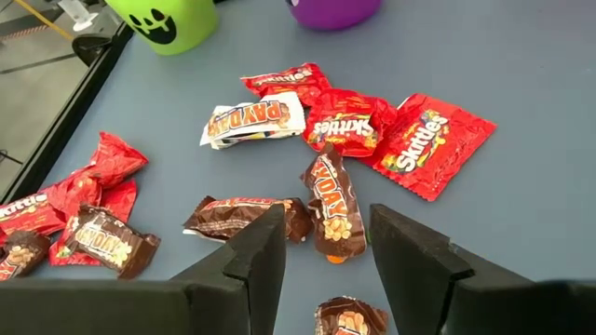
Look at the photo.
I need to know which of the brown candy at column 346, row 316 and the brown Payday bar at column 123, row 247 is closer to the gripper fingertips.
brown candy

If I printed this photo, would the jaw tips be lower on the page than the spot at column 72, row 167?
yes

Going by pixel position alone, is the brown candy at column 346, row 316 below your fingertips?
yes

